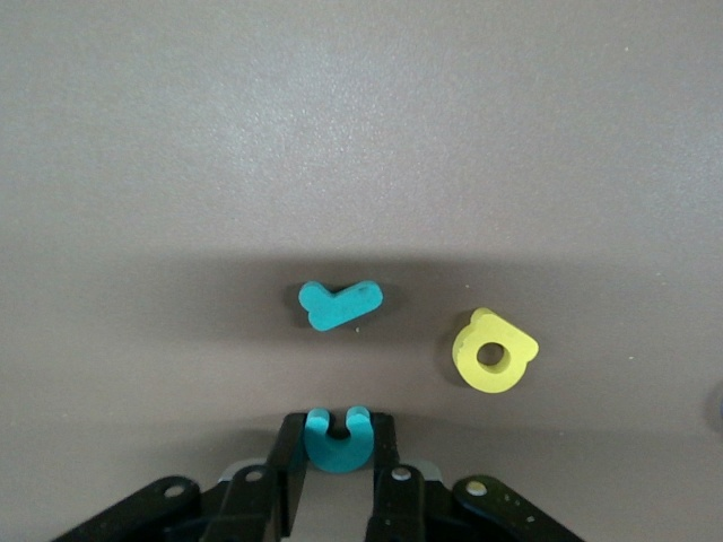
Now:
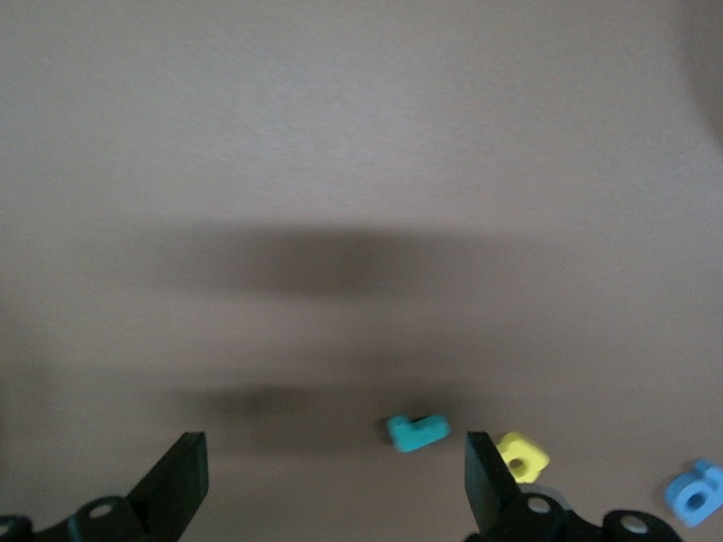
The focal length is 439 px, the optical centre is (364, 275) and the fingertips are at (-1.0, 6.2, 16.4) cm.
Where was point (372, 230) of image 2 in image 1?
out of view
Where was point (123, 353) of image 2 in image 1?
out of view
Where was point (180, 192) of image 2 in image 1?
out of view
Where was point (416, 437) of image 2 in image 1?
[335, 306]
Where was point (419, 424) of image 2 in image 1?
[342, 292]
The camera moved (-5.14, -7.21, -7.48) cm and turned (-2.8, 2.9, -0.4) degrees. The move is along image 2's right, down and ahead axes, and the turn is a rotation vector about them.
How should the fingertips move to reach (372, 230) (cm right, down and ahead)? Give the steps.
In image 1: out of view, so can't triangulate
Depth by eye ≈ 19.8 cm
Right of the camera = (x − centre x) × depth ÷ focal length = (372 − 364) × 19.8 ÷ 439 = 0.4 cm
Down from the camera = (y − centre y) × depth ÷ focal length = (230 − 275) × 19.8 ÷ 439 = -2.0 cm
Offset = (right, down, depth) − fingertips = (0.4, -2.0, 19.8) − (-1.0, 6.2, 16.4) = (1.4, -8.2, 3.4) cm
Would the fingertips close on that exact spot? no
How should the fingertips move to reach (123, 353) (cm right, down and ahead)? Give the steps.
In image 1: out of view, so can't triangulate
Depth by eye ≈ 20.0 cm
Right of the camera = (x − centre x) × depth ÷ focal length = (123 − 364) × 20.0 ÷ 439 = -11.0 cm
Down from the camera = (y − centre y) × depth ÷ focal length = (353 − 275) × 20.0 ÷ 439 = 3.6 cm
Offset = (right, down, depth) − fingertips = (-11.0, 3.6, 20.0) − (-1.0, 6.2, 16.4) = (-10.0, -2.6, 3.6) cm
Would the fingertips close on that exact spot? no
